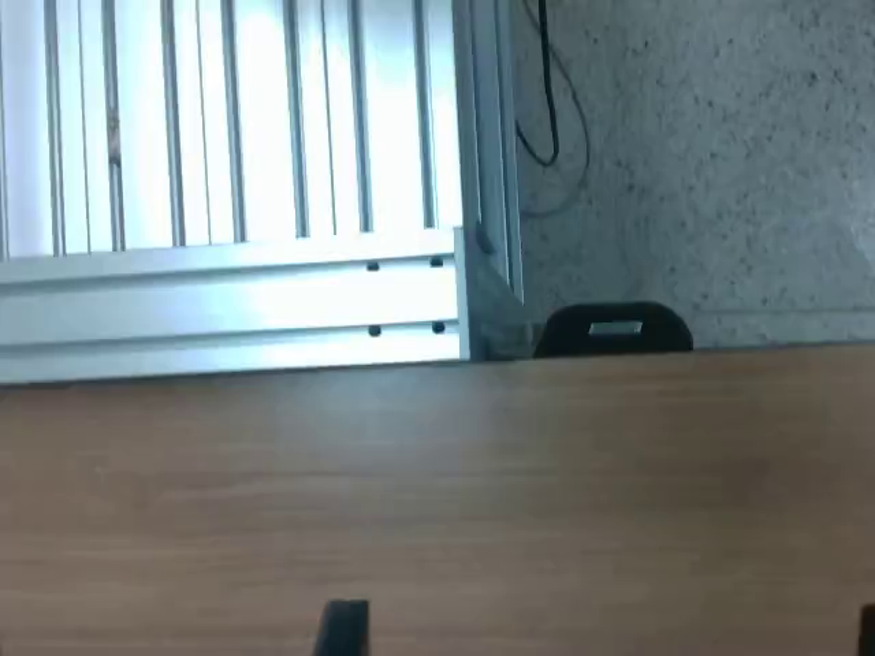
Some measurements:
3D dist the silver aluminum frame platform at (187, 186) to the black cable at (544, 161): 82 centimeters
